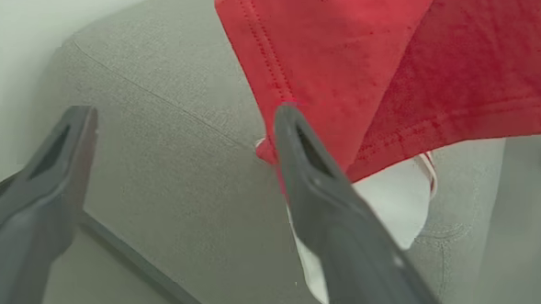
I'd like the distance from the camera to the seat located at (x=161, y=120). 48.4 cm
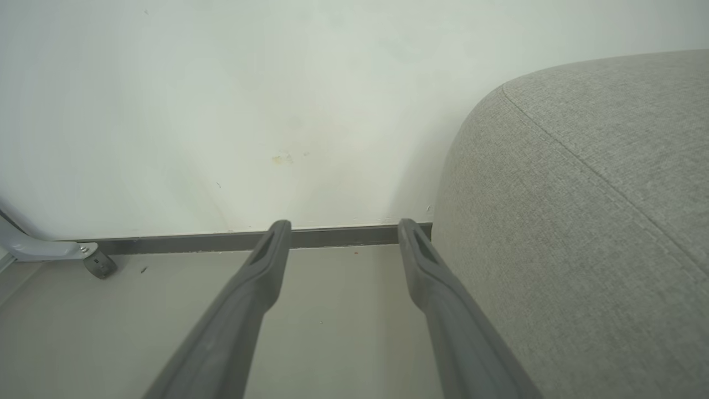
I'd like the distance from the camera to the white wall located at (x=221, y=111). 38.2 cm
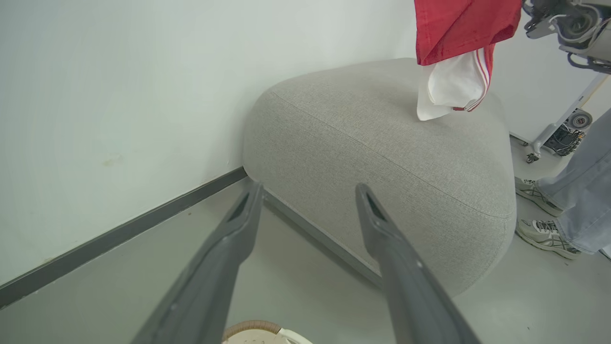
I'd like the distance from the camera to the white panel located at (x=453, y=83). 37.4 cm
